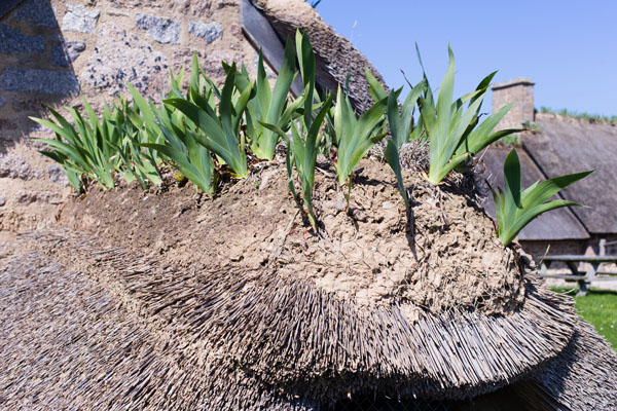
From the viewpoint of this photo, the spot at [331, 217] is 1.76 m away.
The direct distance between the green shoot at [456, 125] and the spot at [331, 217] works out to 0.39 m.
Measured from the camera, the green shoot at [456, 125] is 1.78 m away.
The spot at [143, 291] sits 1.72 m from the camera.
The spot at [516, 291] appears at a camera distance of 1.77 m.
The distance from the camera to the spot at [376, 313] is 1.66 m.
